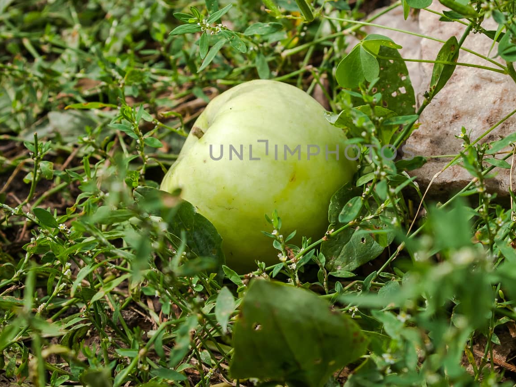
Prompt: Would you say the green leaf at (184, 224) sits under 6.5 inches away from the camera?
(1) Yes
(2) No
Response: 2

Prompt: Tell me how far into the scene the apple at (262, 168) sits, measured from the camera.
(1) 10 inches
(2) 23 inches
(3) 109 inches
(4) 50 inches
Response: 1

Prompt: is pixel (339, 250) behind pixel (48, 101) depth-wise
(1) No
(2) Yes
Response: 1

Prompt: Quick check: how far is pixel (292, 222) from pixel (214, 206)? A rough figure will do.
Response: 1 inch.

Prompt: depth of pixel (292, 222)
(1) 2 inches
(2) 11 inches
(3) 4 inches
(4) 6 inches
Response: 2

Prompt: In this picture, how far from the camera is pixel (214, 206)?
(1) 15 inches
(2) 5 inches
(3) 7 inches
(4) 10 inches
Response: 4

